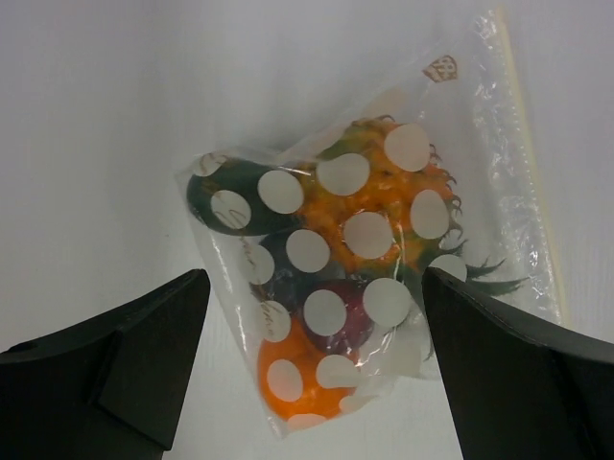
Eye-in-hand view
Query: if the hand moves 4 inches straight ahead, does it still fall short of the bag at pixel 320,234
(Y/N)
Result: N.
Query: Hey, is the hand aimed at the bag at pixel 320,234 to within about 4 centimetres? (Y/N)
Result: N.
